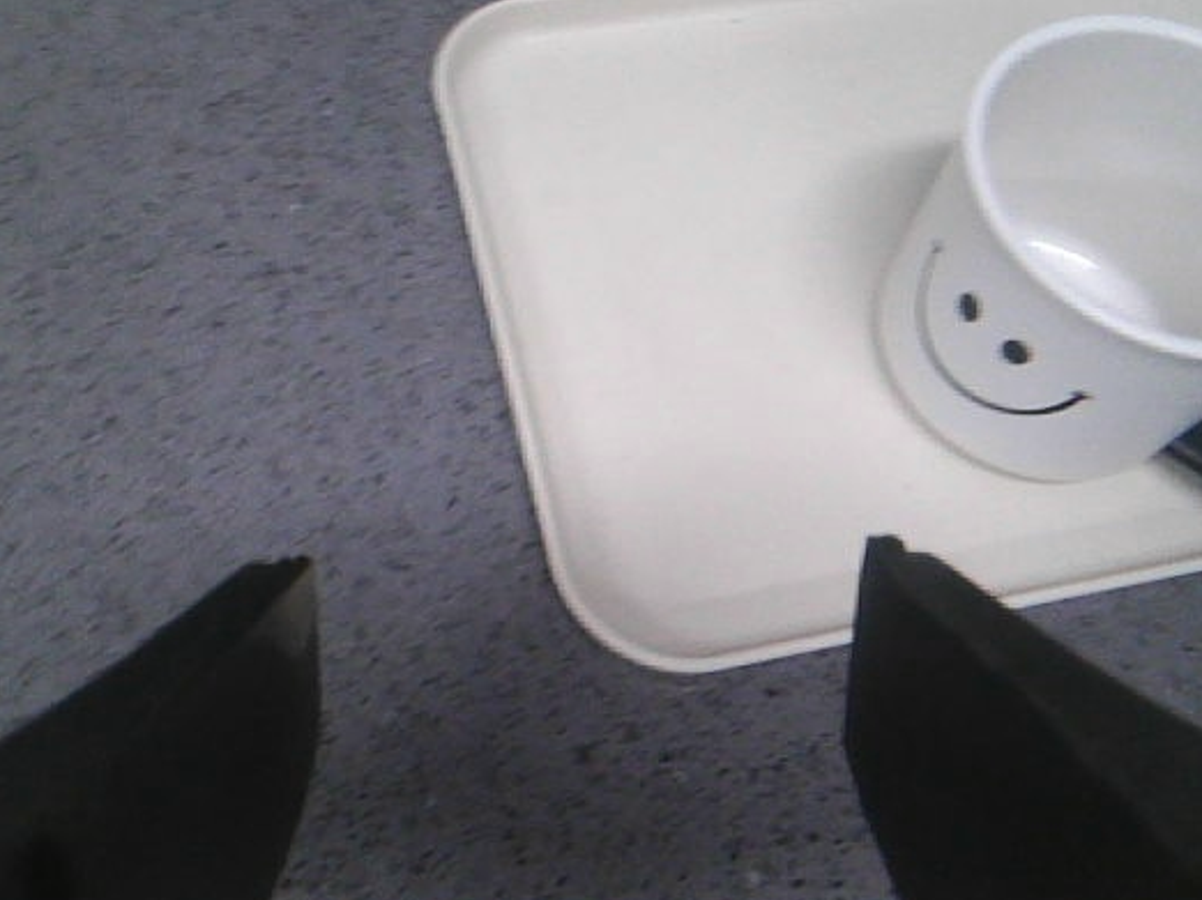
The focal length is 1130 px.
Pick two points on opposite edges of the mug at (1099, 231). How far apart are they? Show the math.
Physical span ≈ 11.4 cm
Opposite edges: (1099, 17), (1099, 475)
Apparent span = 475 − 17 = 458 px
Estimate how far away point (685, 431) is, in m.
0.31
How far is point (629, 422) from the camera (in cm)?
31.2
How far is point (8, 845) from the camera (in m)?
0.07
